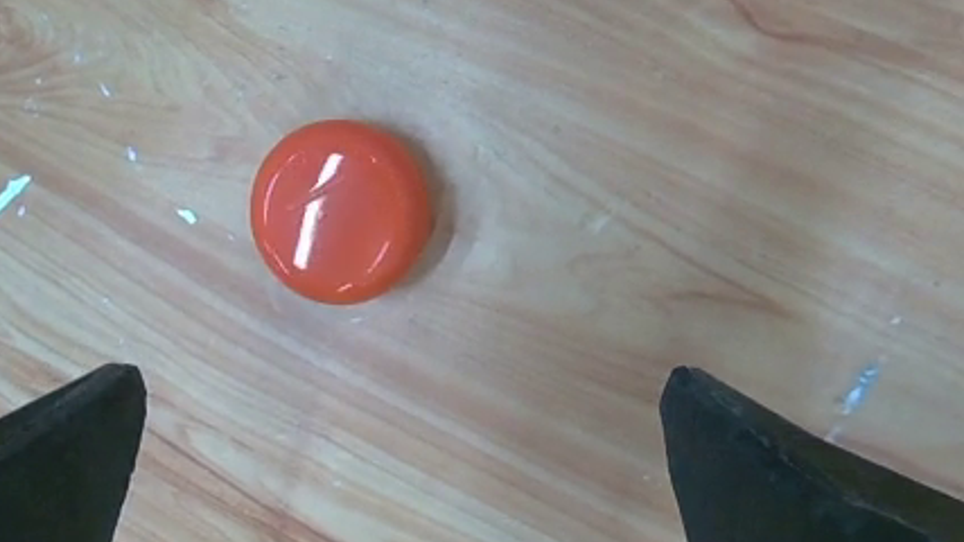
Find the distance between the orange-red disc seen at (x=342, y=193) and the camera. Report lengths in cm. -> Approximately 22.6 cm.
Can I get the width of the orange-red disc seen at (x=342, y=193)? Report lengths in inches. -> About 1.9 in across.
